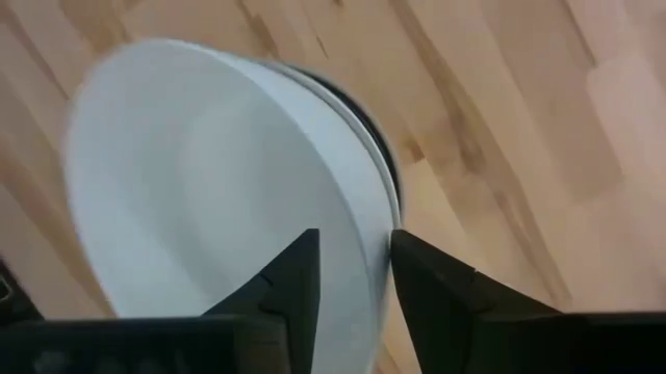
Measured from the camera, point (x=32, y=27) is 30.8 centimeters away.
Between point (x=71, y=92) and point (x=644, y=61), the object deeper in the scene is point (x=71, y=92).
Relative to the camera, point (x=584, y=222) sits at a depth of 28.1 centimeters.
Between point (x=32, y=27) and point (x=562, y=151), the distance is 47.9 centimeters.
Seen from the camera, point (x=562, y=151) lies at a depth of 27.2 centimeters.
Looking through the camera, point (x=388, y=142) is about 28.8 centimeters away.
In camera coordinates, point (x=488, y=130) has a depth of 27.6 centimeters.
